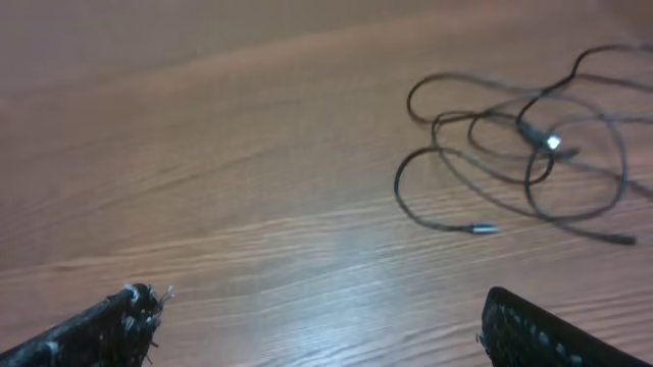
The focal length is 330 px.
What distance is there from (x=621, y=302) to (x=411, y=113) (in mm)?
333

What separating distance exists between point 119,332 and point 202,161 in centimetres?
45.6

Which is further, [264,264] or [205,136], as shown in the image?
[205,136]

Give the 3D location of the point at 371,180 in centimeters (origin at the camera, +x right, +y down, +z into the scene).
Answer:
(6.6, -0.1, 45.4)

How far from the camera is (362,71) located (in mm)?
562

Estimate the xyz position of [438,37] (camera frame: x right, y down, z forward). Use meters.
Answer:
(0.203, -0.257, 0.584)

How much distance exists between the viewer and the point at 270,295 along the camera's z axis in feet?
1.293

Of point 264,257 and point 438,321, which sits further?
point 264,257

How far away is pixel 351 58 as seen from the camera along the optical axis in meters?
0.582

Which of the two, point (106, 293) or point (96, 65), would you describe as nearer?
point (106, 293)

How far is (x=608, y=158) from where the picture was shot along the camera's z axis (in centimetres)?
42.9

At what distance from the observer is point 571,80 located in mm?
501

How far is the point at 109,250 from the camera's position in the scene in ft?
1.473

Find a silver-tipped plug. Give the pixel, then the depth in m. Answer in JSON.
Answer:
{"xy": [480, 229], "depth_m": 0.402}

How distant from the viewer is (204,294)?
0.404 m

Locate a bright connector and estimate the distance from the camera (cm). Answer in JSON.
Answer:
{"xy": [552, 143], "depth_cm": 44.6}

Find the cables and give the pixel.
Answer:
(534,135)

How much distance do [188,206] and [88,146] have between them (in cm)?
24.0

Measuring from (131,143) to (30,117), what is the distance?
240 mm

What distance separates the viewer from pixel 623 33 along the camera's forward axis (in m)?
0.535
